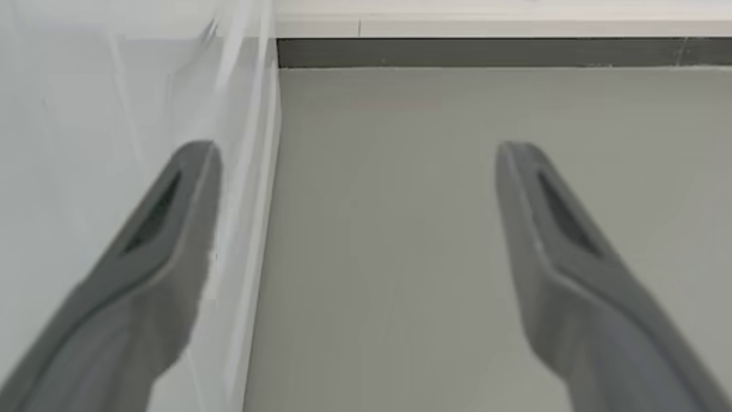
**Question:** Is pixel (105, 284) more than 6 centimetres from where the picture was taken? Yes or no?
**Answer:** Yes.

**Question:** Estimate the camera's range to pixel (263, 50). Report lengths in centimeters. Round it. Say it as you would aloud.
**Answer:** Sixty-three centimetres.

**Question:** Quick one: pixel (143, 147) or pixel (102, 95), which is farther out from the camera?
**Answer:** Pixel (143, 147).

